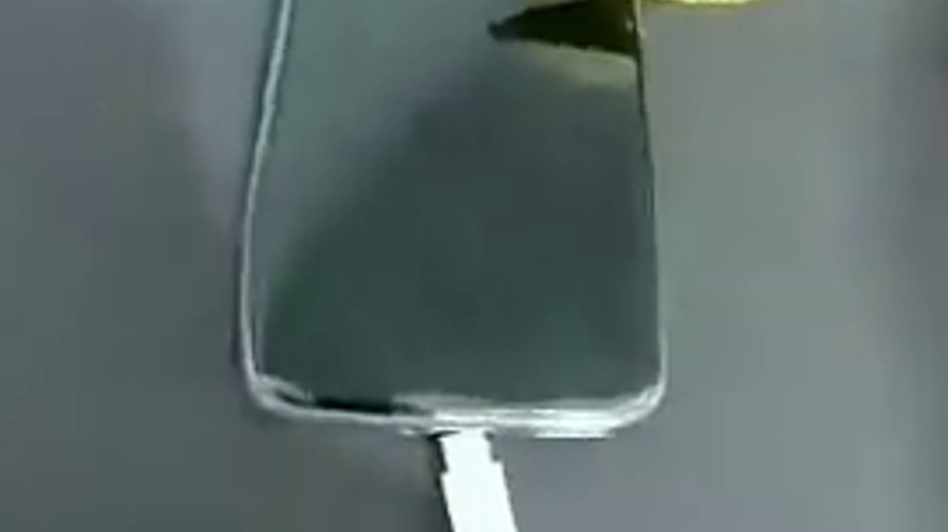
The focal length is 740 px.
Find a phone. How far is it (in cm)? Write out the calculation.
Pixel: (453, 134)
Edges: (260, 112), (645, 112)
Size in the image = 645 − 260 = 385 px
Physical size ≈ 8.0 cm
Depth = focal length × physical size / size in the image = 740 × 8.0 / 385 = 15.4 cm
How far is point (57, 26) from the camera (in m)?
0.136
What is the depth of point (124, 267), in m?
0.126
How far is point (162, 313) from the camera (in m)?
0.126
